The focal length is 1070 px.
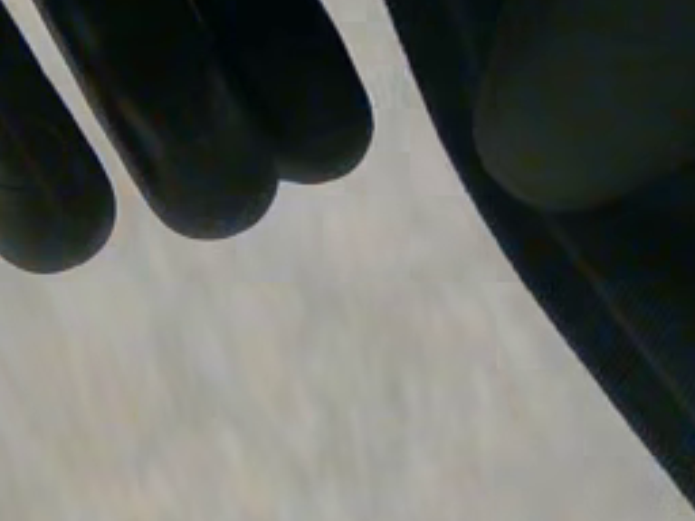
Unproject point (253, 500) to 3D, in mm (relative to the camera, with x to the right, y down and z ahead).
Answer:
(-56, 144, 637)

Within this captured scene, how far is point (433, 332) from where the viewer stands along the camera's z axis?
64.4 centimetres

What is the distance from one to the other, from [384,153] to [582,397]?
0.192m

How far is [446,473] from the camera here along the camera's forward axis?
64.9cm

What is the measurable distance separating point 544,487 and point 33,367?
0.315 m

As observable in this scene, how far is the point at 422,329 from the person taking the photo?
643 millimetres

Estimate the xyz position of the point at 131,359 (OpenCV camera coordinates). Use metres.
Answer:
(-0.127, 0.058, 0.625)

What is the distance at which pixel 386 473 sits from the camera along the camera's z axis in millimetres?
645

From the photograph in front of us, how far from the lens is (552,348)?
65.1 cm

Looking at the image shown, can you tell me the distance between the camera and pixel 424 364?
25.37 inches

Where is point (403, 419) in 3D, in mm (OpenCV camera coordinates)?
(33, 96, 644)

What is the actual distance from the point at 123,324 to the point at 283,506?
145 millimetres

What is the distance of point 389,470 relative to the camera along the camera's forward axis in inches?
25.40

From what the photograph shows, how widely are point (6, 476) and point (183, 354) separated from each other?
12.5cm

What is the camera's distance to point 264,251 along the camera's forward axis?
63.1cm

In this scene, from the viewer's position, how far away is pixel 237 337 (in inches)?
24.86
